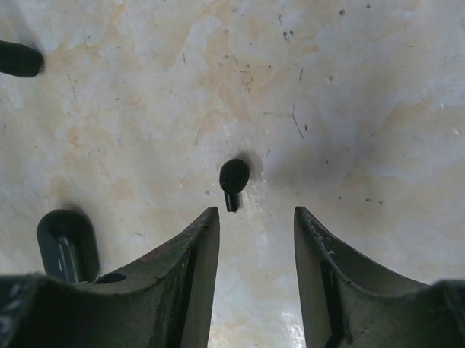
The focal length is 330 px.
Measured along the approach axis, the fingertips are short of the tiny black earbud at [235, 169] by 2.5 centimetres.
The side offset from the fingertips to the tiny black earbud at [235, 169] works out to 1.1 centimetres to the left.
